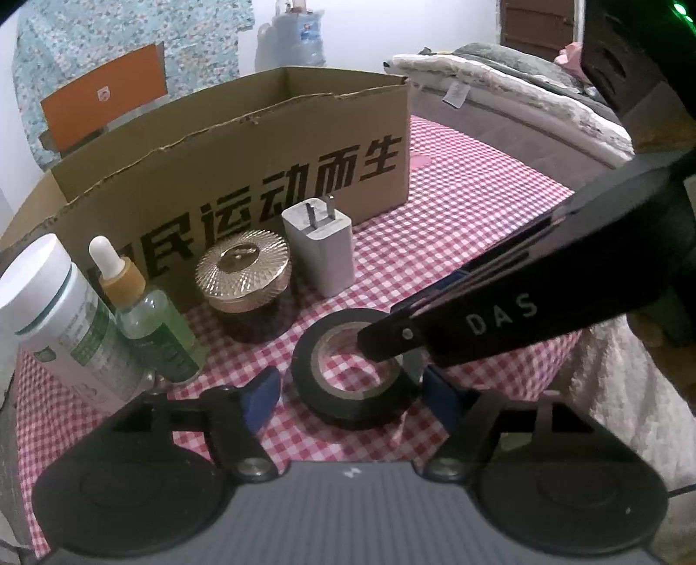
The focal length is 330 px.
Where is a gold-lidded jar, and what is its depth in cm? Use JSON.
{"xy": [245, 273], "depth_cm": 16.4}
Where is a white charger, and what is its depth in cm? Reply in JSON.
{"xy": [317, 230], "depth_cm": 17.8}
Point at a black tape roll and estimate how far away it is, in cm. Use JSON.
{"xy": [375, 407], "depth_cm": 13.9}
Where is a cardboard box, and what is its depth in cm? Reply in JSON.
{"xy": [211, 165], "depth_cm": 15.6}
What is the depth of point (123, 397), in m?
0.14
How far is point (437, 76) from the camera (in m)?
0.60
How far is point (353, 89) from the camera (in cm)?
24.4
